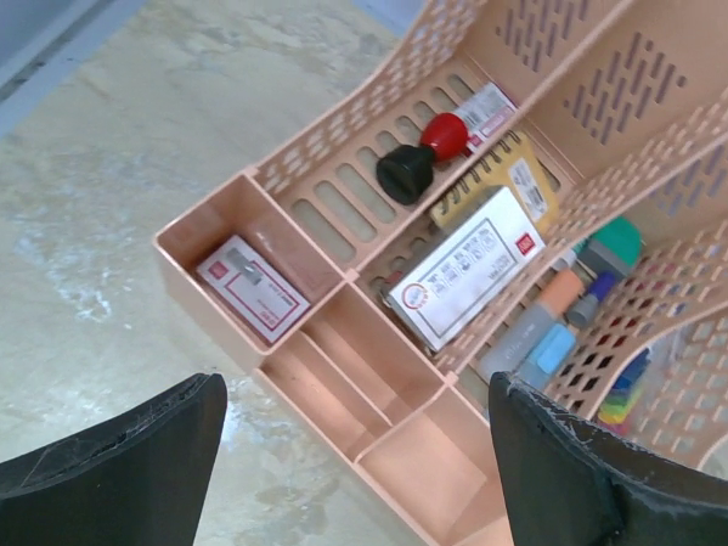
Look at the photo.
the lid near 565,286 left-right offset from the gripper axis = 15.3 cm to the right
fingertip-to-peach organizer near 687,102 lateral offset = 21.5 cm to the right
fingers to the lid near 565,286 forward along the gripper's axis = 20.3 cm
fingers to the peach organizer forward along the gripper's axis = 25.3 cm
